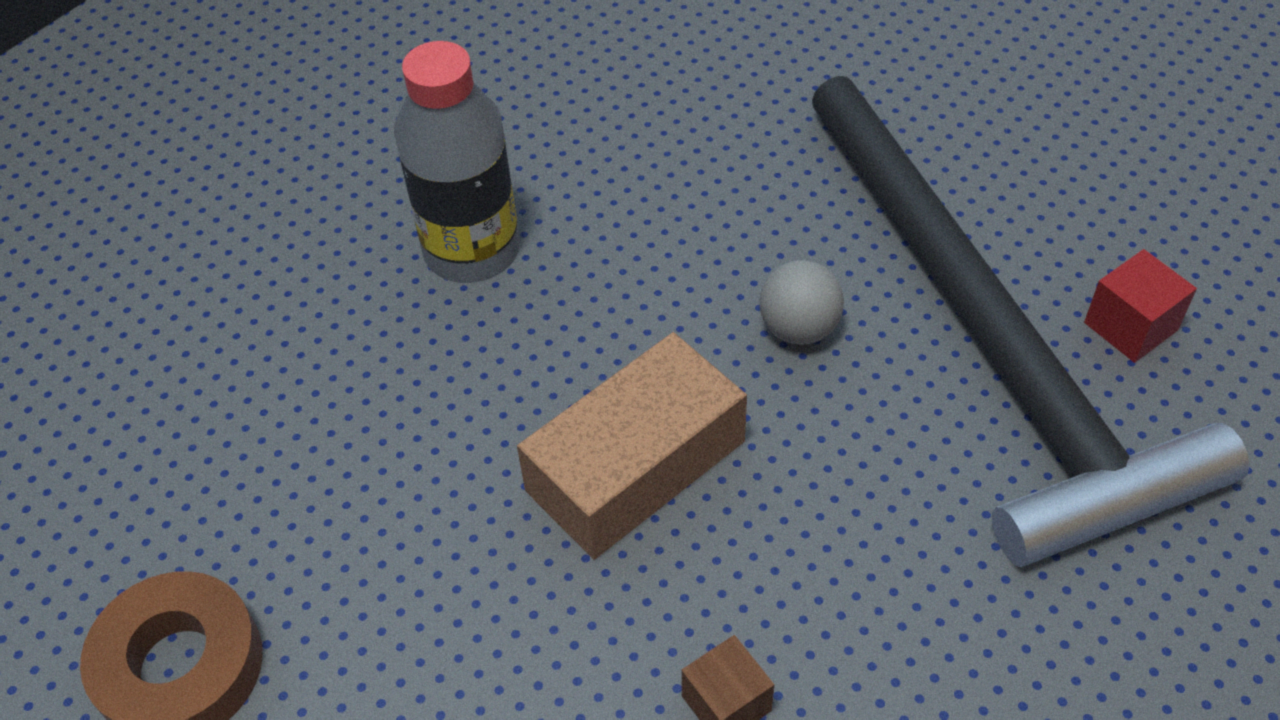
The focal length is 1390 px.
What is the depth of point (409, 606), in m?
0.591
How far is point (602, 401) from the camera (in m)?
0.605
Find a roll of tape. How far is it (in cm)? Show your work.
Position in the image: (157, 620)
Edges: (83, 645), (261, 645)
Size in the image = 261 - 83 = 178 px
Actual size ≈ 7.1 cm
Depth = focal length * actual size / size in the image = 1390 * 7.1 / 178 = 55.4 cm
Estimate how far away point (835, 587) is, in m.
0.590
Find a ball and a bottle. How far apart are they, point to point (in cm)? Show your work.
Ball: at (801, 302), depth ≈ 63.9 cm
Bottle: at (455, 167), depth ≈ 63.4 cm
Difference across the image ≈ 17.0 cm
Depth difference = 63.9 - 63.4 = 0.5 cm
Total distance = sqrt(difference across the image^2 + depth difference^2) = sqrt(17.0^2 + 0.5^2) = 17.0 cm
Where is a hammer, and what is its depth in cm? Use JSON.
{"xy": [1029, 367], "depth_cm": 62.7}
